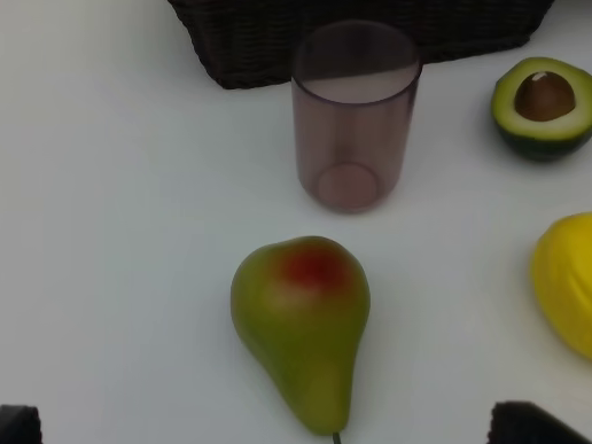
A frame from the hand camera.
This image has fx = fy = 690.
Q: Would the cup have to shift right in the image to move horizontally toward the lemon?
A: Yes
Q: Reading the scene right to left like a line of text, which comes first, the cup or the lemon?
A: The lemon
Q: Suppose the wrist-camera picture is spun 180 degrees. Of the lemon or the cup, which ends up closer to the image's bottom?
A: The cup
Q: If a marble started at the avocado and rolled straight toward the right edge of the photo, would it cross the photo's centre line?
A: No
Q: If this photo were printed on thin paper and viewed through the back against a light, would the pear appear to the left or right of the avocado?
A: Right
